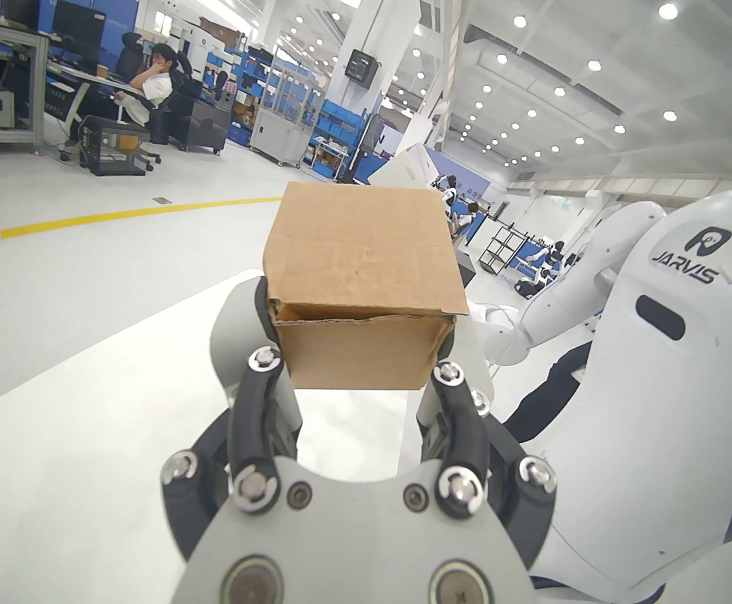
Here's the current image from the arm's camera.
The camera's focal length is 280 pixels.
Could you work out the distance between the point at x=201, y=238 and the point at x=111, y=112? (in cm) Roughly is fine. about 154 cm
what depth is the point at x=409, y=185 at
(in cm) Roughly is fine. about 130 cm
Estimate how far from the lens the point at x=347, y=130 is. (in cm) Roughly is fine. about 678 cm
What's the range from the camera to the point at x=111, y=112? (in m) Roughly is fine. about 2.28 m
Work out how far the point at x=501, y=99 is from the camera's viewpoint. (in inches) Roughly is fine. about 269 in
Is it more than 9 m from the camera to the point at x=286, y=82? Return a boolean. false
